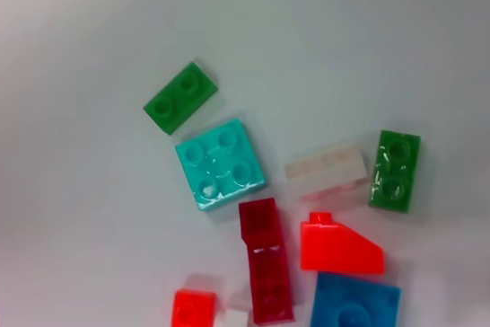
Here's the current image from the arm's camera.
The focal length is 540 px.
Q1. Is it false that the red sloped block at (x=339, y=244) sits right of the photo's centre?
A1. no

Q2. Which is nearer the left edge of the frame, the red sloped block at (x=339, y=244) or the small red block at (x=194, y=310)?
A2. the small red block

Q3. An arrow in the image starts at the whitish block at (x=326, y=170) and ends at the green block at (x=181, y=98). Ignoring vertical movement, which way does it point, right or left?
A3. left

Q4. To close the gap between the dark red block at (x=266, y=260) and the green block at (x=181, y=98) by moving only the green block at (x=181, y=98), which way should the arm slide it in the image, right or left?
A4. right

